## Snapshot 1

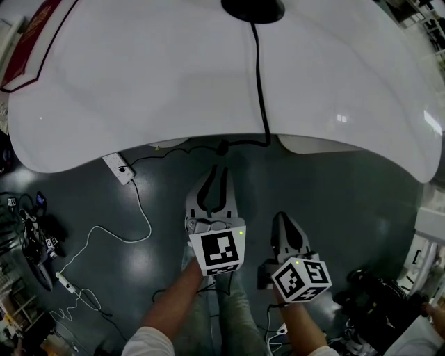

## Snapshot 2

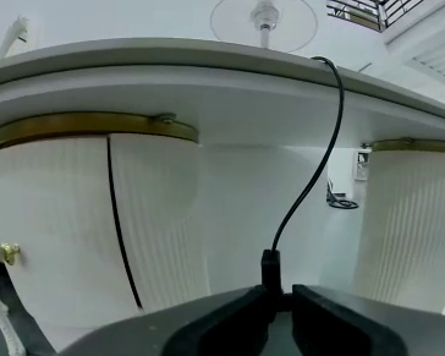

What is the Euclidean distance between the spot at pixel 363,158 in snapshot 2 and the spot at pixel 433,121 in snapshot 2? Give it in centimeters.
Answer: 364.2
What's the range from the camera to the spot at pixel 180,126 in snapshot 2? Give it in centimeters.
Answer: 28.7
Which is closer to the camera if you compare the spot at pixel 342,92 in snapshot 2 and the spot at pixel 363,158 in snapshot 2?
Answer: spot at pixel 342,92 in snapshot 2
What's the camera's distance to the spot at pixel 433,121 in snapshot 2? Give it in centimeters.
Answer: 13.3
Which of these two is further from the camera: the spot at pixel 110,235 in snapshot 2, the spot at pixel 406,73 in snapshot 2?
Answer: spot at pixel 406,73 in snapshot 2
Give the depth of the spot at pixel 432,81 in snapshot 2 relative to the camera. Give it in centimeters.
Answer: 176.8
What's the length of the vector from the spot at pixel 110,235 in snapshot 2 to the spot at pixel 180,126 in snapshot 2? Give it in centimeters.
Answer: 17.5
